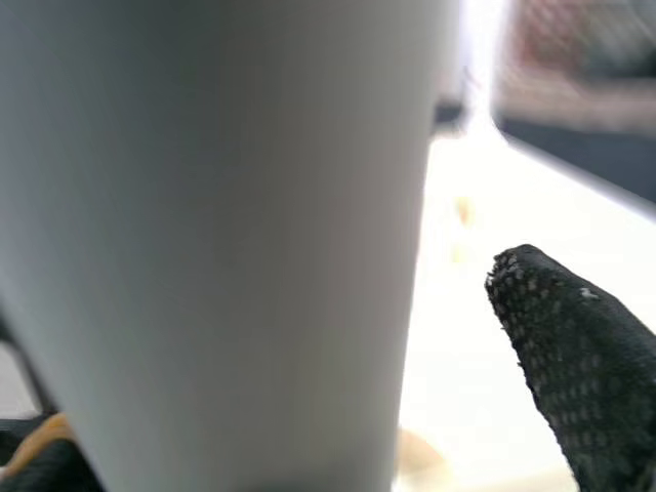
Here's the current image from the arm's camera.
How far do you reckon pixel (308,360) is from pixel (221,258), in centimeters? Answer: Approx. 2.3 cm.
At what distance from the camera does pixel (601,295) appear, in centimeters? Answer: Approx. 7.3 cm.
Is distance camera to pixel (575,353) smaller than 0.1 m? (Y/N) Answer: Y.
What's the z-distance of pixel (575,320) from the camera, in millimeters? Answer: Approx. 70 mm.
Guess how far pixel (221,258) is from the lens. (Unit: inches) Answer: Approx. 1.9 in.
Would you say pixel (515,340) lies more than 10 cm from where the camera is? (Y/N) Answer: N.
